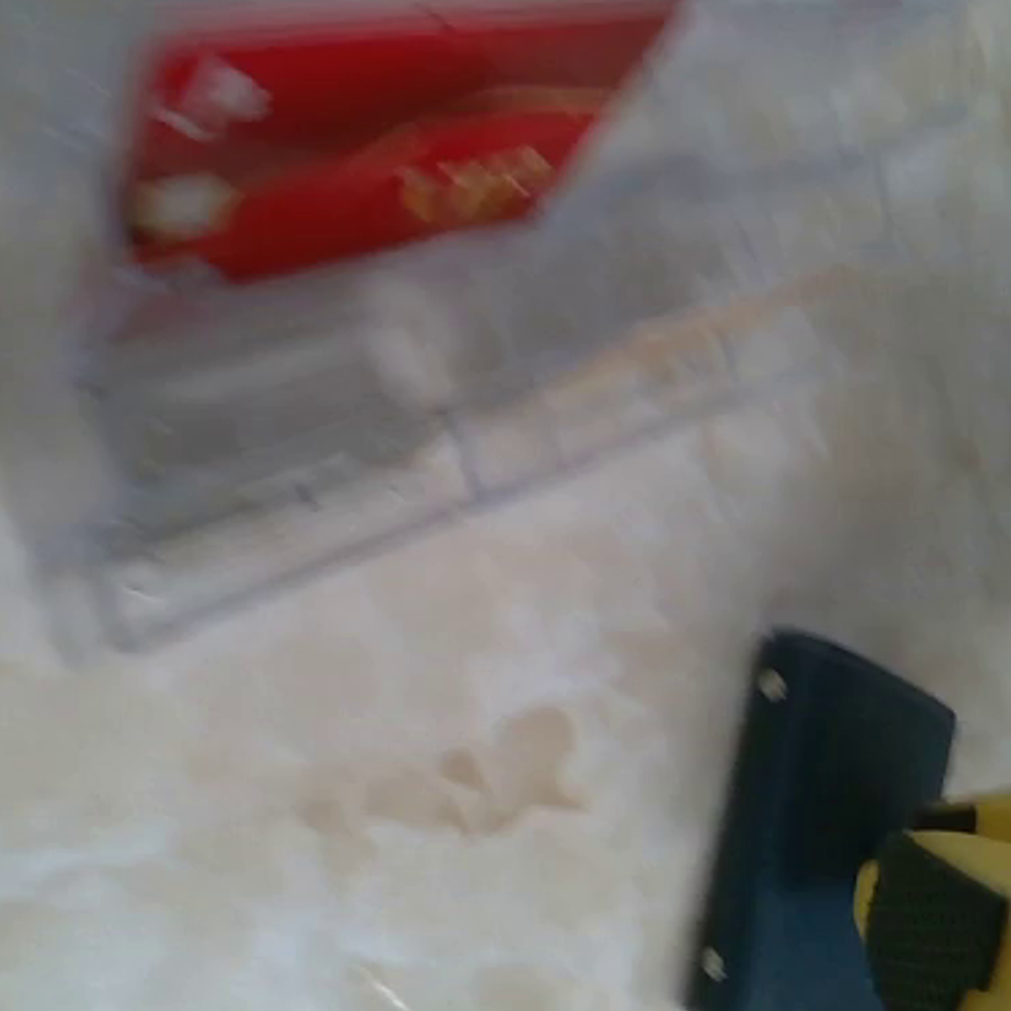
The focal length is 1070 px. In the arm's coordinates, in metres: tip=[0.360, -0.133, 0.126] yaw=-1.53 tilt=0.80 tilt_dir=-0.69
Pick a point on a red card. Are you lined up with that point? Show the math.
Red card: at (323, 134)
Going straight down, the gripper lands at: (6, 740)
Gap right in the image ≈ 0.011 m
Gap up in the image ≈ 0.082 m
Image right, in the arm's axes = (cos(yaw), sin(yaw)) = (cos(-1.53), sin(-1.53)) = (0.041, -0.999)
Image up, in the arm's axes = (-sin(yaw), cos(yaw)) = (0.999, 0.041)
Move = gap right * image right + gap up * image up = 0.011 * (0.041, -0.999) + 0.082 * (0.999, 0.041) = (0.082, -0.008) m
New position = tip + move = (0.360, -0.133) + (0.082, -0.008) = (0.442, -0.141) m
Length of the move = sqrt(0.082^2 + (-0.008)^2) = 0.082 m
Lined up (within 0.02 m)? 0.082 >= 0.02, so no
